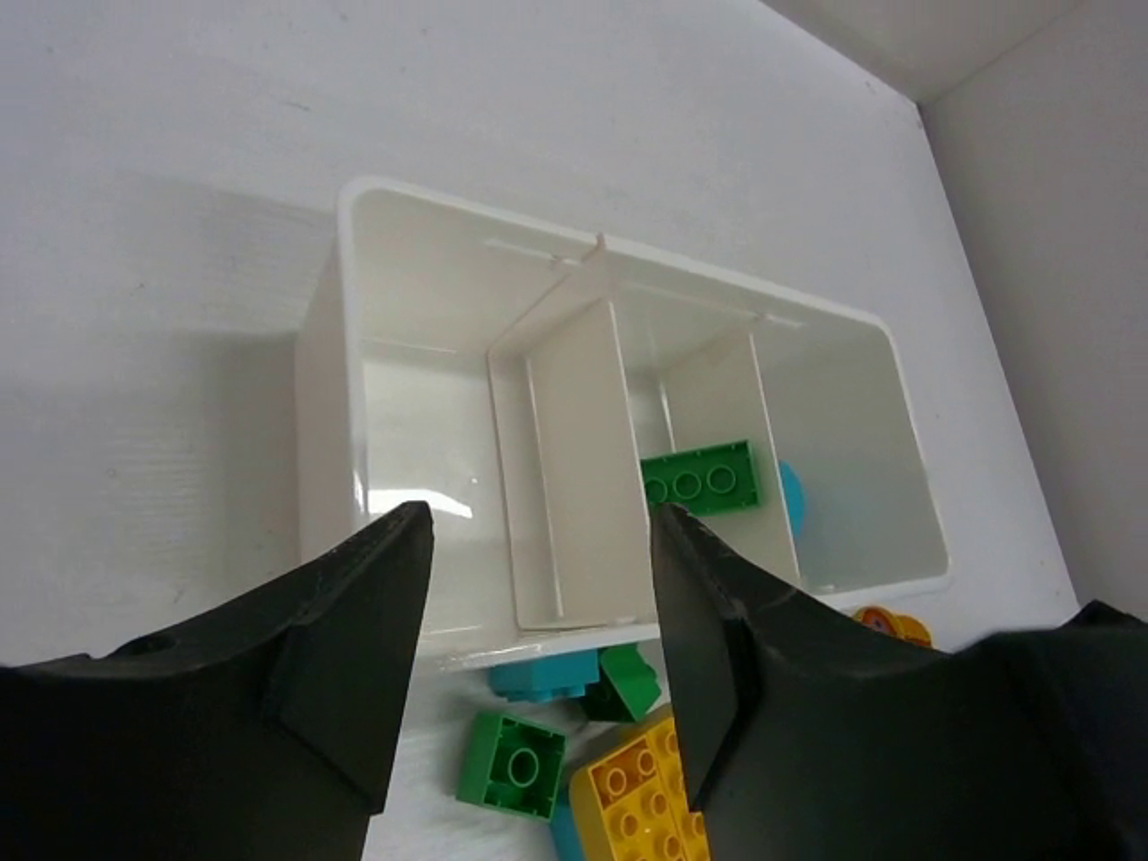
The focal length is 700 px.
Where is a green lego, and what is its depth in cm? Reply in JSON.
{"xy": [512, 766], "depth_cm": 26.0}
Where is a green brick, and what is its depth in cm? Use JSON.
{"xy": [628, 689], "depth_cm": 28.1}
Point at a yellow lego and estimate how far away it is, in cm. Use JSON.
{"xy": [628, 797], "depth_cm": 25.9}
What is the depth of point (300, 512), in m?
0.254
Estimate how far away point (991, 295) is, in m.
0.767
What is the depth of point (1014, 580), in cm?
58.6
